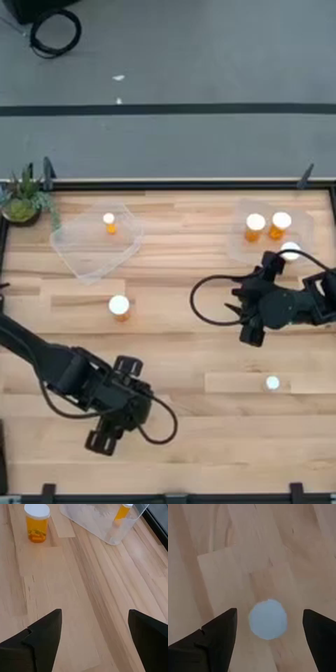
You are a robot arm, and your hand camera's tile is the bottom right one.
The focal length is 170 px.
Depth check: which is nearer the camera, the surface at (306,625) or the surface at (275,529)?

surface at (306,625)

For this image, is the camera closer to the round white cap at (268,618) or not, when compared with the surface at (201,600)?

yes

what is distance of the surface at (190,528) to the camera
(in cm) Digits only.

18

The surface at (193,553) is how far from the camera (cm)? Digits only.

18

